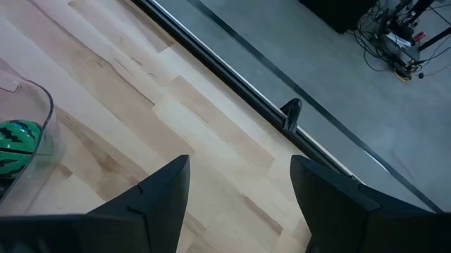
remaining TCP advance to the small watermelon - 118 millimetres.
